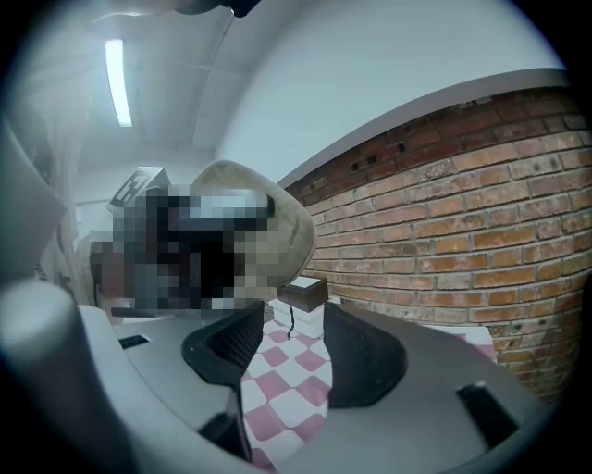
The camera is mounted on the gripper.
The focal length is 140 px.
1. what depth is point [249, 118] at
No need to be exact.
96 cm from the camera.
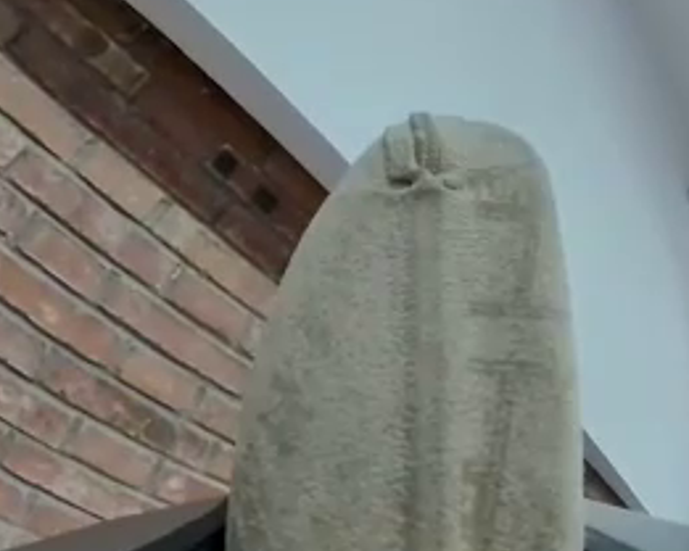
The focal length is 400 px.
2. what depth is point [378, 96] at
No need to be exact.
51 cm from the camera.
